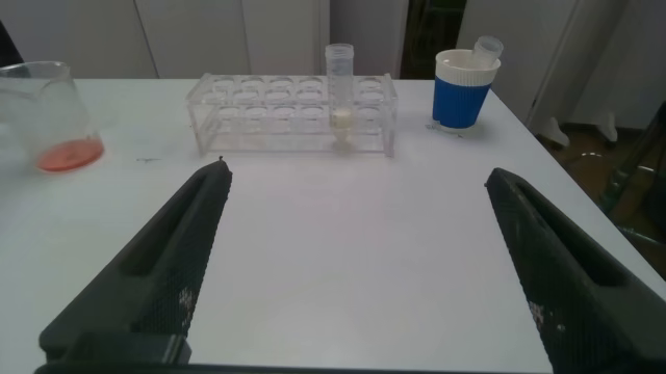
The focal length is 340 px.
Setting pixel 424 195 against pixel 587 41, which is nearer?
pixel 424 195

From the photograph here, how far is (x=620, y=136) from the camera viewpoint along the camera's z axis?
5.668 ft

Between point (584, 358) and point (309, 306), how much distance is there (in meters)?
0.205

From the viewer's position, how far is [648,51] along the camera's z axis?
4.988 feet

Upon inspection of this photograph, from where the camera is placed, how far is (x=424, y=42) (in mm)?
2758

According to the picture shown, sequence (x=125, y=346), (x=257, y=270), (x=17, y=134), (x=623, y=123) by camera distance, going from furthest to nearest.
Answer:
(x=623, y=123) > (x=17, y=134) > (x=257, y=270) > (x=125, y=346)

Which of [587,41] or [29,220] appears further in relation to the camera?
[587,41]

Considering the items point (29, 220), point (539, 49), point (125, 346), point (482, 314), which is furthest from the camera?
point (539, 49)

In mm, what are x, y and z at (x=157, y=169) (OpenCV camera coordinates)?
(-202, -25, 394)

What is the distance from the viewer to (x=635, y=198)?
1341 mm

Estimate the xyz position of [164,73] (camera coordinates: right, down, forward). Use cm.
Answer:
(-68.9, -49.1, 139.6)

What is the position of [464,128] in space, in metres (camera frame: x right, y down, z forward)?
(0.181, -0.085, 0.456)

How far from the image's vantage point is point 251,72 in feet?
4.502

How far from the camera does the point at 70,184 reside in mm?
373

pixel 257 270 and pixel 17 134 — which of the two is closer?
pixel 257 270

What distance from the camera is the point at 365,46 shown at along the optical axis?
1.214 metres

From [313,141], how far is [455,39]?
2670 mm

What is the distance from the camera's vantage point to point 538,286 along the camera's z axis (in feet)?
0.296

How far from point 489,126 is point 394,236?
0.260 metres

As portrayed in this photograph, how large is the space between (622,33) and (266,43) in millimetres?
1584

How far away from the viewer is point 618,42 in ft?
5.021

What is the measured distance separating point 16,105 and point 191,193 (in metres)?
0.367

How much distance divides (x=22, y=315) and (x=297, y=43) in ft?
3.382
